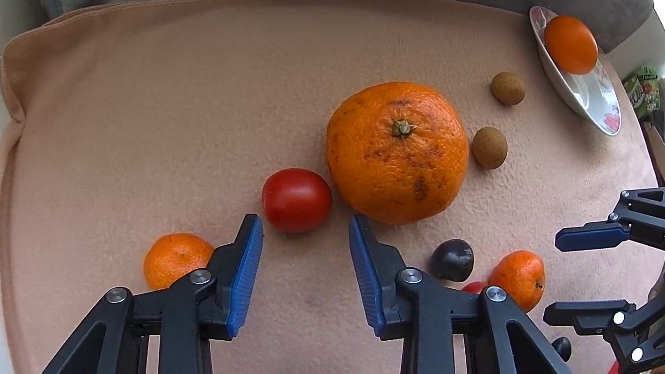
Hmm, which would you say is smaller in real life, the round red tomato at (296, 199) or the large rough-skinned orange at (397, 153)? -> the round red tomato
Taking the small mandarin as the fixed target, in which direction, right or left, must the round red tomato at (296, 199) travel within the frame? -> left
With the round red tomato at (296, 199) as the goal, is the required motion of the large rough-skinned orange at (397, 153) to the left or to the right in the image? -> left
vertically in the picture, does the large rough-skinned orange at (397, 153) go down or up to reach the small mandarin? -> down
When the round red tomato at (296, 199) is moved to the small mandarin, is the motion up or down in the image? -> down
